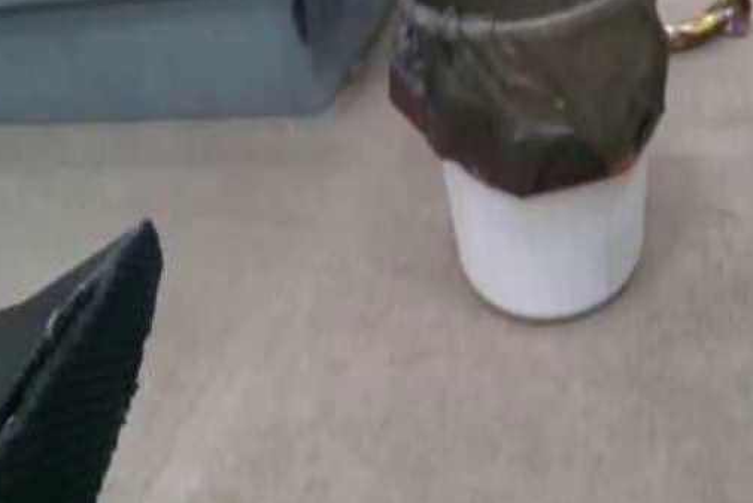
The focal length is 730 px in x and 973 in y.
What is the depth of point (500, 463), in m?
0.60
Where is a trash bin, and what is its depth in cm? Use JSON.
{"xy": [528, 42], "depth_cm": 56.5}
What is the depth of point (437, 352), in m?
0.71
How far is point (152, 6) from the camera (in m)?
1.09
